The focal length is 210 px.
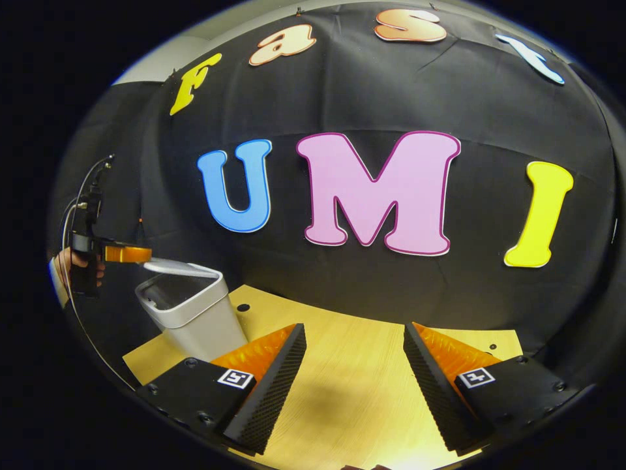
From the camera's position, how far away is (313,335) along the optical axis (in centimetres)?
58.6

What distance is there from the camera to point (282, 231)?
0.613 m

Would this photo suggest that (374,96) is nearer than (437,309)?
Yes

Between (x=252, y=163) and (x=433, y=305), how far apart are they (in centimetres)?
67.0

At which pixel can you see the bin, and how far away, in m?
(193, 313), 0.357 m

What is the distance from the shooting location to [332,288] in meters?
0.621

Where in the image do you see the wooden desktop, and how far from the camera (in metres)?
(353, 386), 0.377 metres

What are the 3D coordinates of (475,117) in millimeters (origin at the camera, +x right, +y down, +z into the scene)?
(287, -257, 240)

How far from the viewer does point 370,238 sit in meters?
0.468

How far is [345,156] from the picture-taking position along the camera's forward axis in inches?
16.42

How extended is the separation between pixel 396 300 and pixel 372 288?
8.1 cm

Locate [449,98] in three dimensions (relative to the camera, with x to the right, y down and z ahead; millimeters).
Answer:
(241, -305, 252)

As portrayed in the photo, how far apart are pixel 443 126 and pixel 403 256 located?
334mm

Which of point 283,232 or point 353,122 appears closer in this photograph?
point 353,122

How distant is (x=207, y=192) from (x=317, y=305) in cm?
61.5

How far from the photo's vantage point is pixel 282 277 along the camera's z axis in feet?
2.396

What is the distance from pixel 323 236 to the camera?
0.538 m

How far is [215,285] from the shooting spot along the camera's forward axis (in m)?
0.427
